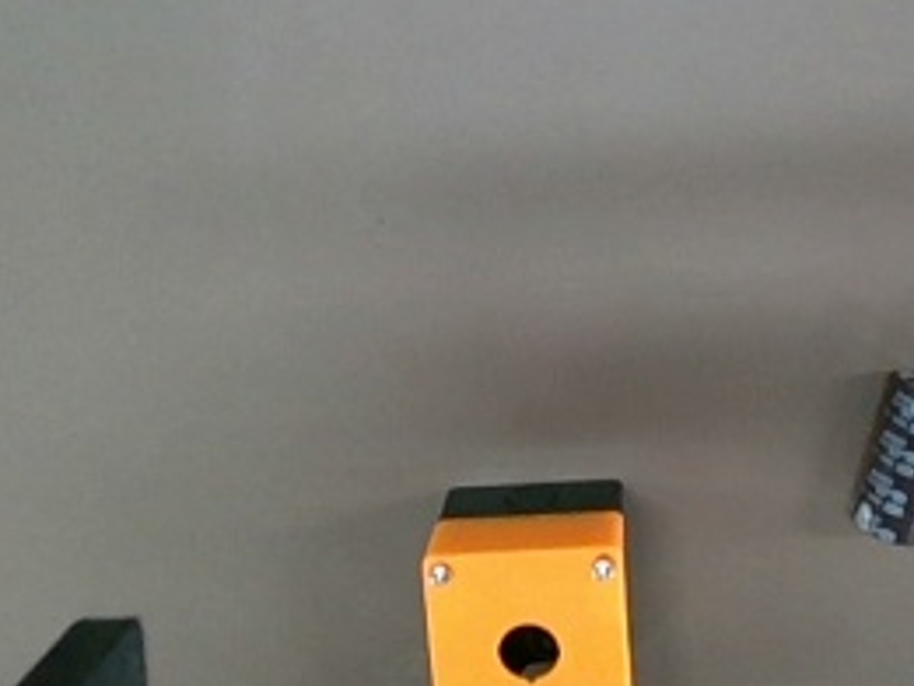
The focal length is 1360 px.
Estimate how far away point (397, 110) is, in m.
0.522
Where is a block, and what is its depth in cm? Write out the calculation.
Position in the image: (530, 586)
Opposite edges: (427, 624), (630, 612)
Apparent size = √((630 - 427)² + (624 - 612)²) = 203 px
True size ≈ 7.4 cm
Depth = focal length × true size / apparent size = 1360 × 7.4 / 203 = 49.6 cm
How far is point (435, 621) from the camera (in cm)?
49.3
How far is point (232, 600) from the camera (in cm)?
55.7
